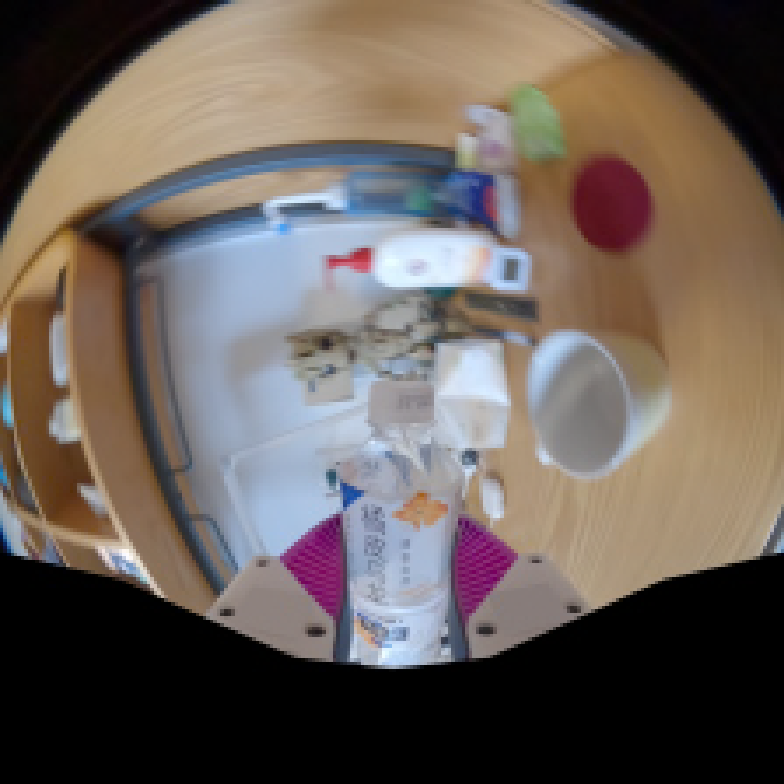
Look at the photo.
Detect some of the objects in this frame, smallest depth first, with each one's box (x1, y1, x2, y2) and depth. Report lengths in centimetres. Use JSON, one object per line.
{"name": "white mug", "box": [528, 329, 672, 480], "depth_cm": 19.8}
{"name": "small white plastic object", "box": [455, 133, 480, 172], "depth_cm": 27.7}
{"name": "small white plastic object", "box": [371, 228, 532, 290], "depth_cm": 29.4}
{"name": "small white plastic object", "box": [262, 182, 346, 234], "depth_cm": 31.6}
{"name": "white paper box", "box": [434, 340, 511, 452], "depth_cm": 34.3}
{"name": "small white plastic object", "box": [480, 476, 504, 528], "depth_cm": 39.2}

